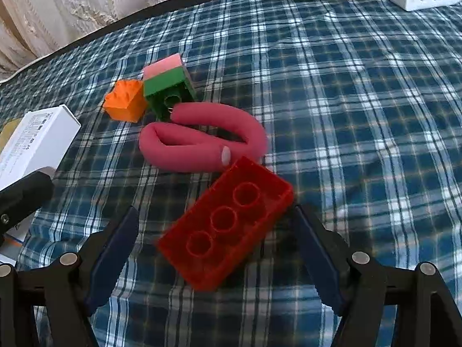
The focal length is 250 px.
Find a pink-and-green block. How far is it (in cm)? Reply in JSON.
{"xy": [170, 85], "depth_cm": 16.6}
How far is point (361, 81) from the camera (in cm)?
15.9
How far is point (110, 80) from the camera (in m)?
0.258
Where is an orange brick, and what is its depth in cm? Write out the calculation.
Pixel: (127, 99)
Edge pixels: (122, 121), (129, 79)
Size in pixels = √((129 − 122)² + (121 − 79)²) = 43 px
Physical size ≈ 3.5 cm
Depth = focal length × physical size / size in pixels = 250 × 3.5 / 43 = 20.3 cm
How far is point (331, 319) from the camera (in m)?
0.086
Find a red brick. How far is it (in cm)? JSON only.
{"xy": [227, 224], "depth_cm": 11.4}
